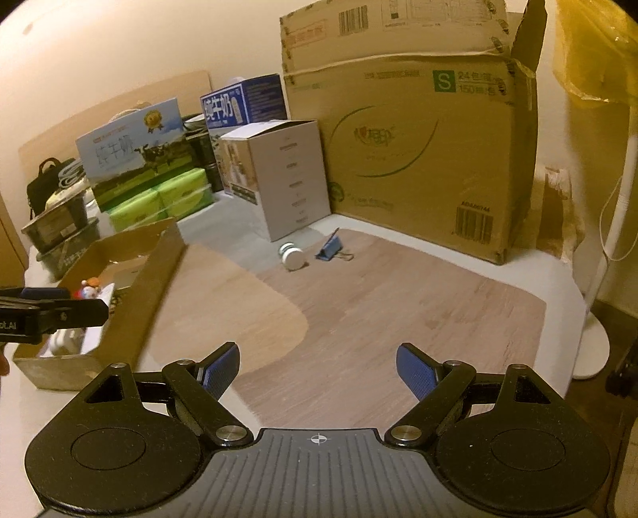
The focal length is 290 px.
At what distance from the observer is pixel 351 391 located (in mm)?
254

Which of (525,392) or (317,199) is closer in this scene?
(525,392)

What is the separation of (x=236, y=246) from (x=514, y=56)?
502 millimetres

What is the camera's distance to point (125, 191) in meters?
0.58

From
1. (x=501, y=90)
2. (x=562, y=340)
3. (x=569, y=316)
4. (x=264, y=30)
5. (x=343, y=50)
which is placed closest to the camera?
(x=501, y=90)

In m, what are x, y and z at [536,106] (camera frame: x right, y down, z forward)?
(0.365, -0.283, 0.337)

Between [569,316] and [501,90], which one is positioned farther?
[569,316]

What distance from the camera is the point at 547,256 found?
1.136 feet

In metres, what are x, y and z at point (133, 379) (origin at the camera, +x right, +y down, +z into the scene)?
(-0.055, 0.031, 0.072)

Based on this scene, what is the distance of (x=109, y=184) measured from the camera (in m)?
0.55

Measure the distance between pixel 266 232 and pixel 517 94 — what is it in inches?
16.76

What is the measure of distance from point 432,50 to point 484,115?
0.329ft

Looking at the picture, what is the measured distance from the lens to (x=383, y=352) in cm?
28.4

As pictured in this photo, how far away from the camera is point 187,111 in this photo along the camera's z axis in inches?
61.28

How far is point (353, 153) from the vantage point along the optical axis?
0.44 metres

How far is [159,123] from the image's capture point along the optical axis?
0.57 metres

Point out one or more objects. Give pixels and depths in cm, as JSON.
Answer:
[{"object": "filled cardboard tray", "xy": [158, 275], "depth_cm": 41.1}, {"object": "small jar", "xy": [292, 256], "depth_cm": 40.7}]

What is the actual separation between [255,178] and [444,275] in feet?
1.00
